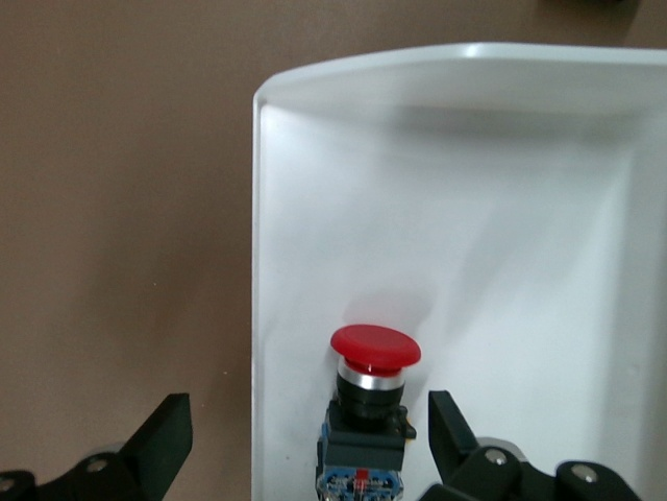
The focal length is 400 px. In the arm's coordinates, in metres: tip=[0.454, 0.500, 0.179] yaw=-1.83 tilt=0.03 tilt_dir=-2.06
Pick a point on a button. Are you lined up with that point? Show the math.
Button: at (373, 419)
Going straight down, the gripper lands at: (311, 368)
Gap right in the image ≈ 0.026 m
Gap up in the image ≈ -0.013 m
Image right, in the arm's axes = (cos(yaw), sin(yaw)) = (cos(-1.83), sin(-1.83)) = (-0.256, -0.967)
Image up, in the arm's axes = (-sin(yaw), cos(yaw)) = (0.967, -0.256)
Move = gap right · image right + gap up · image up = 0.026 · (-0.256, -0.967) + (-0.013) · (0.967, -0.256) = (-0.019, -0.022) m
Target = tip + move = (0.454, 0.500) + (-0.019, -0.022) = (0.435, 0.478) m
Distance to move = √((-0.019)² + (-0.022)²) = 0.029 m
Lined up (within 0.02 m)? 0.029 ≥ 0.02, so no
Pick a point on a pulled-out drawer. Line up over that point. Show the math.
Pulled-out drawer: at (542, 199)
Going straight down, the gripper lands at: (311, 368)
Gap right in the image ≈ 0.111 m
Gap up in the image ≈ 0.079 m
Image right, in the arm's axes = (cos(yaw), sin(yaw)) = (cos(-1.83), sin(-1.83)) = (-0.256, -0.967)
Image up, in the arm's axes = (-sin(yaw), cos(yaw)) = (0.967, -0.256)
Move = gap right · image right + gap up · image up = 0.111 · (-0.256, -0.967) + 0.079 · (0.967, -0.256) = (0.048, -0.128) m
Target = tip + move = (0.454, 0.500) + (0.048, -0.128) = (0.502, 0.372) m
Distance to move = √(0.048² + (-0.128)²) = 0.137 m
Lined up before the move (within 0.02 m)? 0.137 ≥ 0.02, so no
